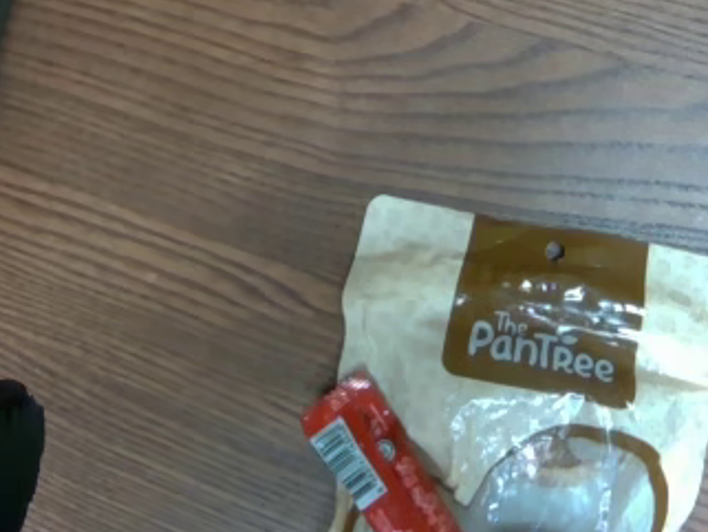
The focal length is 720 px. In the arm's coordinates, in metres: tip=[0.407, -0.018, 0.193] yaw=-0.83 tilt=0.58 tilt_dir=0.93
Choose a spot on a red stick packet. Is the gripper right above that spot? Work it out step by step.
Red stick packet: at (354, 429)
Spot straight below the gripper: (466, 311)
Offset right in the image: about -0.044 m
Offset up in the image: about -0.045 m
Image right, in the arm's axes = (cos(yaw), sin(yaw)) = (cos(-0.83), sin(-0.83)) = (0.675, -0.738)
Image up, in the arm's axes = (-sin(yaw), cos(yaw)) = (0.738, 0.675)
Move = offset right * image right + offset up * image up = -0.044 * (0.675, -0.738) + (-0.045) * (0.738, 0.675) = (-0.063, 0.002) m
Target = tip + move = (0.407, -0.018) + (-0.063, 0.002) = (0.344, -0.016) m
Length of the move = sqrt((-0.063)^2 + 0.002^2) = 0.063 m
Lined up (within 0.02 m)? 0.063 >= 0.02, so no
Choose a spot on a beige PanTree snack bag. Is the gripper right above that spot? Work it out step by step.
Beige PanTree snack bag: at (550, 343)
Spot straight below the gripper: (466, 311)
Offset right in the image: about 0.032 m
Offset up in the image: about -0.012 m
Image right, in the arm's axes = (cos(yaw), sin(yaw)) = (cos(-0.83), sin(-0.83)) = (0.675, -0.738)
Image up, in the arm's axes = (-sin(yaw), cos(yaw)) = (0.738, 0.675)
Move = offset right * image right + offset up * image up = 0.032 * (0.675, -0.738) + (-0.012) * (0.738, 0.675) = (0.013, -0.032) m
Target = tip + move = (0.407, -0.018) + (0.013, -0.032) = (0.420, -0.050) m
Length of the move = sqrt(0.013^2 + (-0.032)^2) = 0.035 m
Lined up (within 0.02 m)? 0.035 >= 0.02, so no
